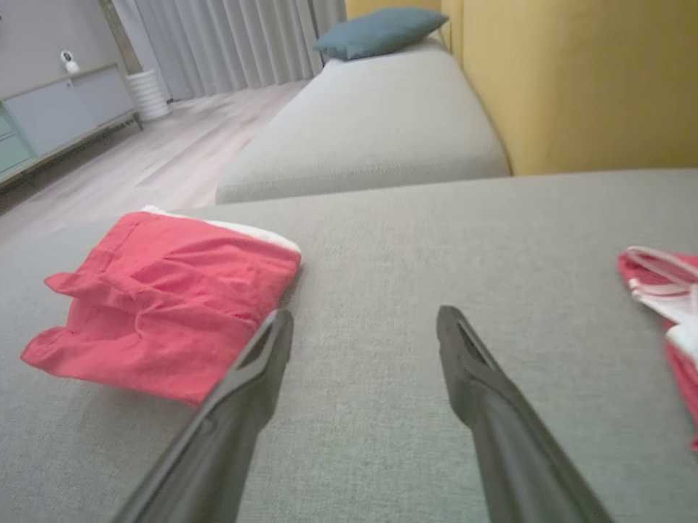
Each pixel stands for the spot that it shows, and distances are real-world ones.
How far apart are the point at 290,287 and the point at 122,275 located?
0.123m

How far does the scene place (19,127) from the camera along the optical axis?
2.014 m

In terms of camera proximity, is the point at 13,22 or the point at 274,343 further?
the point at 13,22

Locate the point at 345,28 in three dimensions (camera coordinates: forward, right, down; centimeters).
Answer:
(166.7, -1.3, -103.9)

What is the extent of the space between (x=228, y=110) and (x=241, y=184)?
267.4 cm

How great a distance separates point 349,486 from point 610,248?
0.882 ft

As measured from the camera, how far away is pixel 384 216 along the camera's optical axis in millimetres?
388

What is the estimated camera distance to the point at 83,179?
2132mm

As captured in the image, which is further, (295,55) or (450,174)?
(295,55)

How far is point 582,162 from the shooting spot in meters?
0.514

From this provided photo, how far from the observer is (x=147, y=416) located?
23.7cm

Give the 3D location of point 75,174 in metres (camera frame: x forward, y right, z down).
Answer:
(2.239, -1.673, -0.530)

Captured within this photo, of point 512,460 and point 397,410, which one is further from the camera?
point 397,410

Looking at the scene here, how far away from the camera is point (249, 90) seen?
361.2 centimetres

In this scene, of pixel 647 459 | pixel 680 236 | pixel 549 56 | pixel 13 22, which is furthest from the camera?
pixel 13 22

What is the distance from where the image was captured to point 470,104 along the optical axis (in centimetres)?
81.1

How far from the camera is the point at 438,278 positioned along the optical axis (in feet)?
0.934

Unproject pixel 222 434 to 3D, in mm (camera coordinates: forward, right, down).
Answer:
(67, -24, 33)

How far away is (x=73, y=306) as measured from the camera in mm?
265

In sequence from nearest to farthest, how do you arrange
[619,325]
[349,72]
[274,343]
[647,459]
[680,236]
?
1. [274,343]
2. [647,459]
3. [619,325]
4. [680,236]
5. [349,72]

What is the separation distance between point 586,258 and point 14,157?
8.850 ft

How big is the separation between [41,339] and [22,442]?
0.275 feet

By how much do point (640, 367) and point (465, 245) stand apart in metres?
0.157
